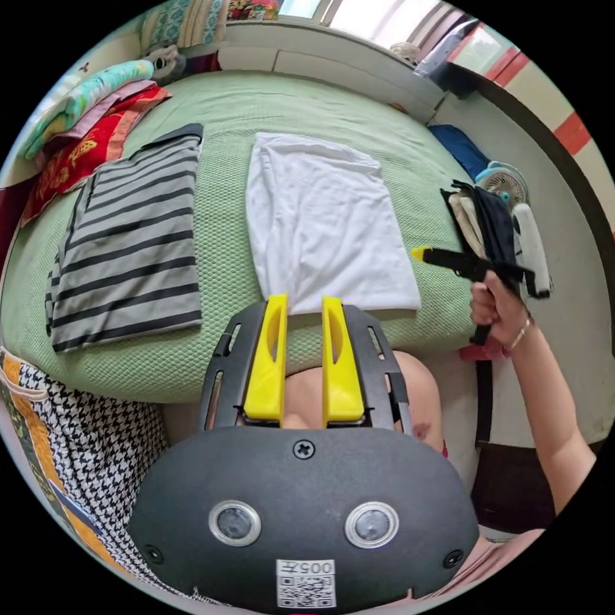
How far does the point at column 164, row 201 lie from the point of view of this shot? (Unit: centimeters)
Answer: About 19.3 cm.
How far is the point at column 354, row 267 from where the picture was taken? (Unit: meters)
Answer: About 0.288 m.
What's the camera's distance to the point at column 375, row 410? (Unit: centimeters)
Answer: About 6.1 cm.
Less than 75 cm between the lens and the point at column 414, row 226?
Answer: Yes.
